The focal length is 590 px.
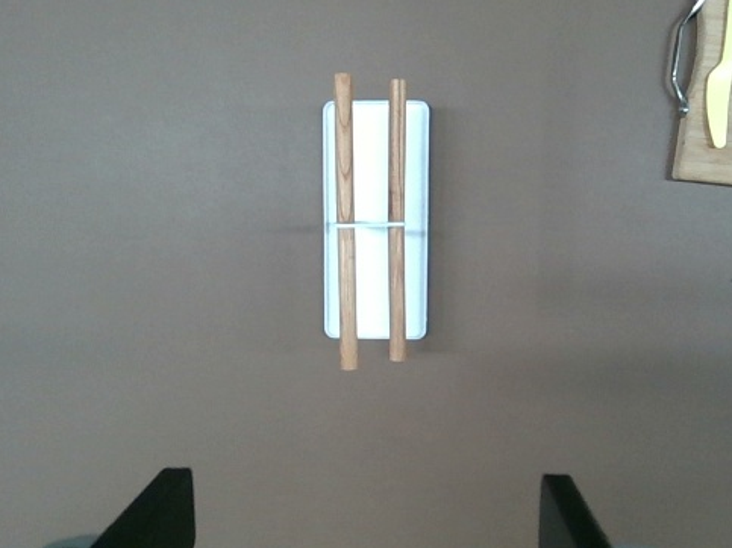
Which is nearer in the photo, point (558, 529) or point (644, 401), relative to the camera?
point (558, 529)

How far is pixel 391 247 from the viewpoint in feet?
1.69

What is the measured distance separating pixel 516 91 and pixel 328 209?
222 millimetres

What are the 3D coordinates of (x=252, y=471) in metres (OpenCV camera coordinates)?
(-0.123, 0.216, 0.645)

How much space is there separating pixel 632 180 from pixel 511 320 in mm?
187

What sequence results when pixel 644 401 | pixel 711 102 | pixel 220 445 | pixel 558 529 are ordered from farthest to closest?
pixel 220 445 > pixel 644 401 > pixel 711 102 > pixel 558 529

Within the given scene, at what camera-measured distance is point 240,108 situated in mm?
607

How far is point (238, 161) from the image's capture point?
0.61 meters

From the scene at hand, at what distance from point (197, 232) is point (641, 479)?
1.769 ft

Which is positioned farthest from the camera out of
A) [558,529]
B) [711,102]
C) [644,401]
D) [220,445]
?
[220,445]

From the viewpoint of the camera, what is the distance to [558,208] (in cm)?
58.7

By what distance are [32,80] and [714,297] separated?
735mm

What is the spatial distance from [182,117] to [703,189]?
1.753ft

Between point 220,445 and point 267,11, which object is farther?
point 220,445

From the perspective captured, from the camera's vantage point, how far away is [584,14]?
1.856 ft

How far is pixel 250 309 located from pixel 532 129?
344 mm

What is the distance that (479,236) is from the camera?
23.52 inches

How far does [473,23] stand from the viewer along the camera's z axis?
0.58 metres

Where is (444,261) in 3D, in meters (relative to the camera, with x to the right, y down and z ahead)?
(0.082, -0.013, 0.603)

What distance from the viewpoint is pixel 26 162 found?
633 millimetres

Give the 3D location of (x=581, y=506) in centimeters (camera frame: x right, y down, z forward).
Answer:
(4.8, 5.2, 12.7)

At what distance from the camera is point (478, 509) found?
0.62 metres

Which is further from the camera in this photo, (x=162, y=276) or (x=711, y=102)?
(x=162, y=276)
